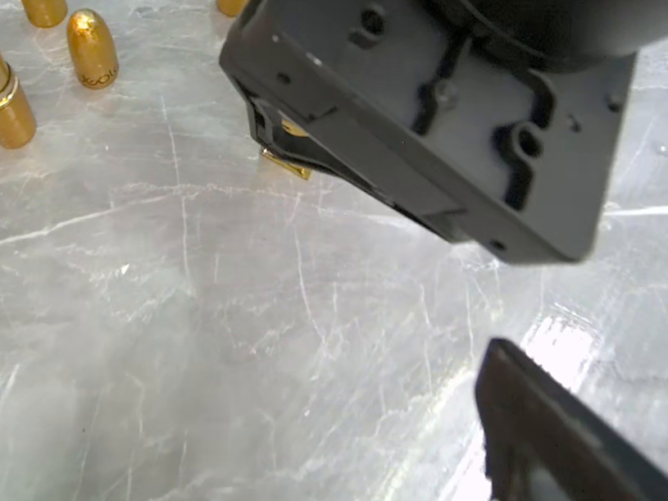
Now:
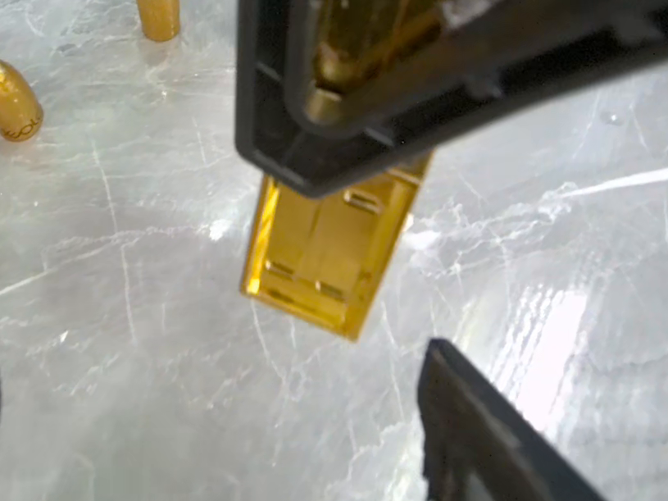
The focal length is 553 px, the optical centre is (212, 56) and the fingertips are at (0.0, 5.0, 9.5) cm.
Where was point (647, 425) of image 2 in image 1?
[664, 435]
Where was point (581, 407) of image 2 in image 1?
[601, 408]
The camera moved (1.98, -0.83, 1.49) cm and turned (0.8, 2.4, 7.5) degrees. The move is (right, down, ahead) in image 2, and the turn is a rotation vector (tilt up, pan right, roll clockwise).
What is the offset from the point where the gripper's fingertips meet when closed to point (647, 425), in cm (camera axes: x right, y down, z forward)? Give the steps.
Same point in image 1: (664, 435)
Lens distortion: small
With the camera's turn undone = (664, 435) rotated by (-0.8, -2.4, -7.5) degrees = (675, 374)
Shift in y = 374 - 425 = -51 px
Pixels from centre = 374 - 56 = 318 px
Depth = (focal length * move down - pixels from centre * move ahead) / shift = (553 * (-0.83) - 318 * 1.49) / (-51) = (-458.99 - 473.82) / (-51) = -932.81 / (-51) = 18.3 cm
Right of the camera ~ 14.5 cm
Down from the camera ~ 11.5 cm
From the fingertips = (right, down, depth) - fingertips = (14.5, 11.5, 18.3) - (0.0, 5.0, 9.5) = (14.5, 6.5, 8.8) cm
Would the fingertips close on that exact spot? no
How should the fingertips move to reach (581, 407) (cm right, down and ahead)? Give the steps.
Same point in image 1: (601, 408)
Lens distortion: small
With the camera's turn undone = (601, 408) rotated by (-0.8, -2.4, -7.5) degrees = (612, 357)
Shift in y = 357 - 407 = -50 px
Pixels from centre = 357 - 56 = 301 px
Depth = (focal length * move down - pixels from centre * move ahead) / shift = (553 * (-0.83) - 301 * 1.49) / (-50) = (-458.99 - 448.49) / (-50) = -907.48 / (-50) = 18.1 cm
Right of the camera ~ 12.1 cm
Down from the camera ~ 10.8 cm
From the fingertips = (right, down, depth) - fingertips = (12.1, 10.8, 18.1) - (0.0, 5.0, 9.5) = (12.1, 5.8, 8.6) cm
Would the fingertips close on that exact spot? no
